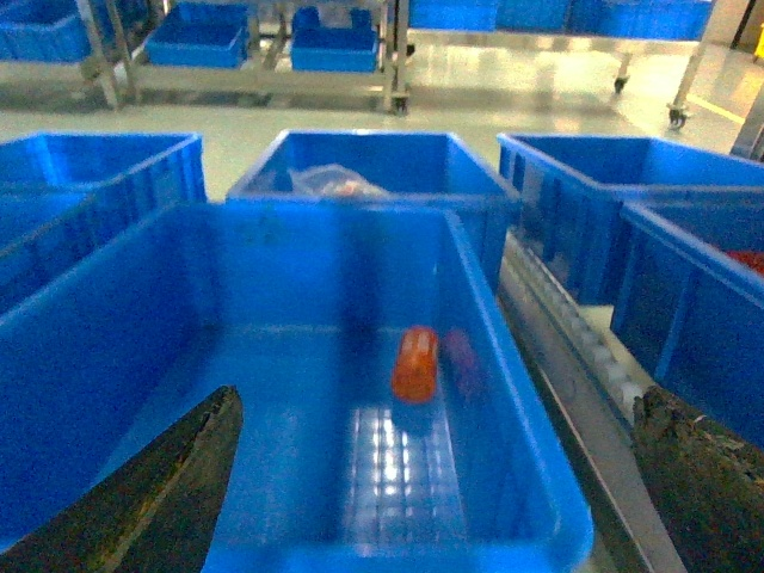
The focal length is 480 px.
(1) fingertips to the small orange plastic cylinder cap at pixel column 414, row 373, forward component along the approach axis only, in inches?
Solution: 11.7
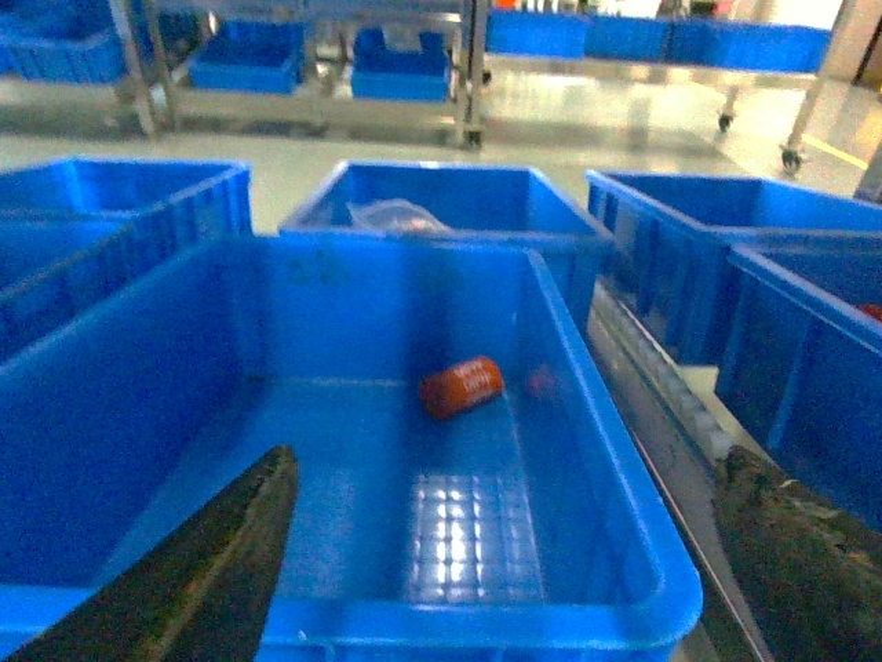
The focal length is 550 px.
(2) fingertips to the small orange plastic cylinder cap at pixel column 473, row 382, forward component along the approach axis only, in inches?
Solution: 14.8
